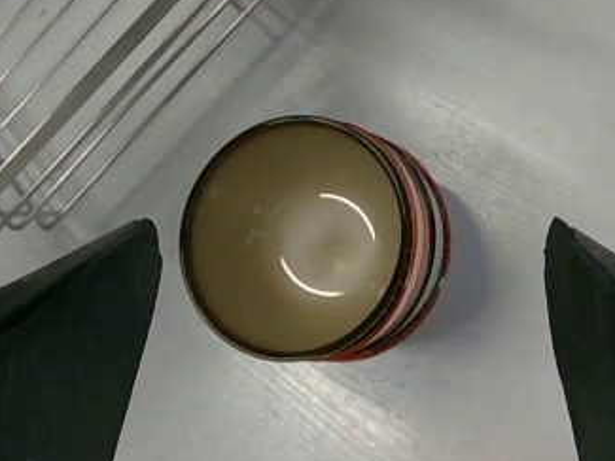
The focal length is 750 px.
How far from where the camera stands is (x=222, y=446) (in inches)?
18.16

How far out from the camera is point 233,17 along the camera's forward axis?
1.632ft

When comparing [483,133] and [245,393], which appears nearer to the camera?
[483,133]

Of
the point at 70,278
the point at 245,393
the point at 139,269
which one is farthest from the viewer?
the point at 245,393

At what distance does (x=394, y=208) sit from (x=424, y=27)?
0.156 metres

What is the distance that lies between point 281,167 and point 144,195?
164mm

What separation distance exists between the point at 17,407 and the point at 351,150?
262 millimetres

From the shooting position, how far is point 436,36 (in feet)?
1.439

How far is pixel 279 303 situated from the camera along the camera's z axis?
1.244 feet

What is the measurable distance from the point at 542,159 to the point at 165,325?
0.254m

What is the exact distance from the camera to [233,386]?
46.3 cm

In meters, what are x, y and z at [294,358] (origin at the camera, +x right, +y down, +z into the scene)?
(-0.005, 0.055, 0.334)

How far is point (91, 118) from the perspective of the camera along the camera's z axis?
533 millimetres

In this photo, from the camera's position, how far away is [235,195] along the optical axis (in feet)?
1.224

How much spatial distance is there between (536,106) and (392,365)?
16.7 centimetres

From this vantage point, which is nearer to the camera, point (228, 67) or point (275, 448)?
point (275, 448)

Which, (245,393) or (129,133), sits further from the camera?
(129,133)

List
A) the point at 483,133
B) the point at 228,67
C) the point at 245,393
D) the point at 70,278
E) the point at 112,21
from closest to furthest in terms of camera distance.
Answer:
the point at 70,278, the point at 483,133, the point at 245,393, the point at 228,67, the point at 112,21

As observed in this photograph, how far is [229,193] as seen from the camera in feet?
1.219

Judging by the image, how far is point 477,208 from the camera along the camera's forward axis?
0.416 meters

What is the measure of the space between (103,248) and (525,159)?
1.060ft

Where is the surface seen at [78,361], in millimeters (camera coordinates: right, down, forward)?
(-34, 19, 117)

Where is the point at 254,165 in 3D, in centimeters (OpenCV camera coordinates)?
(-2.6, -3.2, 36.9)
